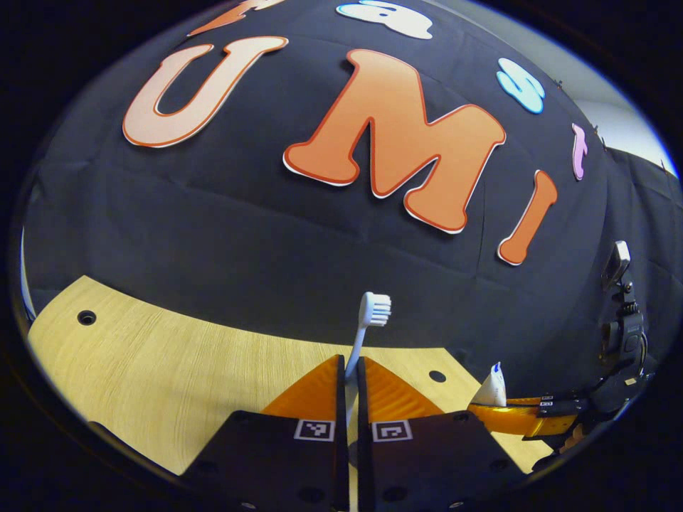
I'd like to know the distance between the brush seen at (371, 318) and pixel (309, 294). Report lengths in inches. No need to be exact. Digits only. 14
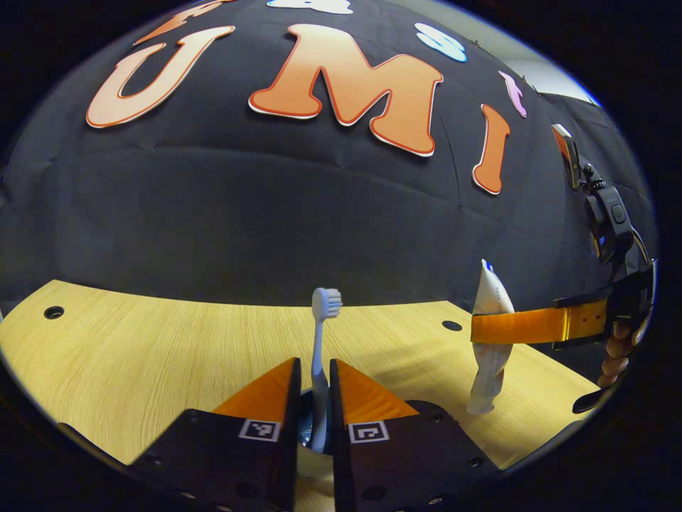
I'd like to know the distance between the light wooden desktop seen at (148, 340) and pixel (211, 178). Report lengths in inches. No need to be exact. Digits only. 12
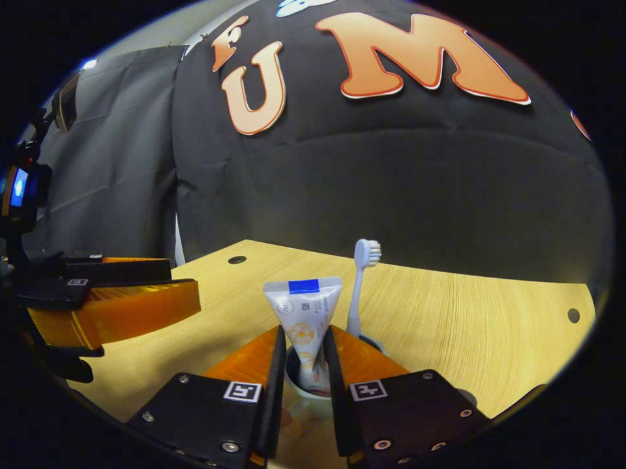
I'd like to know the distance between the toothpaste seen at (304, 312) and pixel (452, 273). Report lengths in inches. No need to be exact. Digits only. 14
